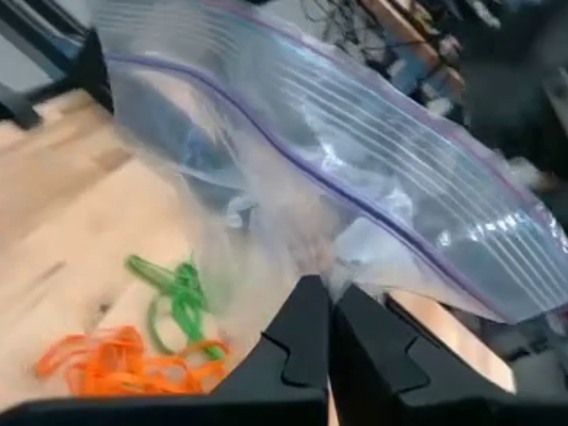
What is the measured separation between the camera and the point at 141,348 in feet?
1.22

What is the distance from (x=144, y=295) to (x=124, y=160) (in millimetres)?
163

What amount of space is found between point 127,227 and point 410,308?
0.43 m

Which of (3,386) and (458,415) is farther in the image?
(3,386)

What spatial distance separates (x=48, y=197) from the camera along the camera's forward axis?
41.1cm

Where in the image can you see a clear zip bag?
[327,135]

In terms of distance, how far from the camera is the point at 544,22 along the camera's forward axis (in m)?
0.18

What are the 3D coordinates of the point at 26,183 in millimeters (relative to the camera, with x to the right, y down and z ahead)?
(-222, -25, 404)

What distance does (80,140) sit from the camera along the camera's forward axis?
478 mm

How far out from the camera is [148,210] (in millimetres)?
480

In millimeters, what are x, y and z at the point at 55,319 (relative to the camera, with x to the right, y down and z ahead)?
(-170, 79, 348)

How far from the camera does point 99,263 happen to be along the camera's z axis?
1.319ft

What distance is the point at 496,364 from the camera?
76.6 centimetres

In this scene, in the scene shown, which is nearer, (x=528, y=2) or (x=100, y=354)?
(x=528, y=2)

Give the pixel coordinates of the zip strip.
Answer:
[403,151]

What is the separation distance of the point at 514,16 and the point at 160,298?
346 millimetres

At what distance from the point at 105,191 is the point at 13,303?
15.1 cm

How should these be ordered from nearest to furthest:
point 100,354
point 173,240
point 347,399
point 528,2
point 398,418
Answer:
point 398,418 → point 347,399 → point 528,2 → point 100,354 → point 173,240

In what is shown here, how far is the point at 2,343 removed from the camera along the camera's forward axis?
314 mm
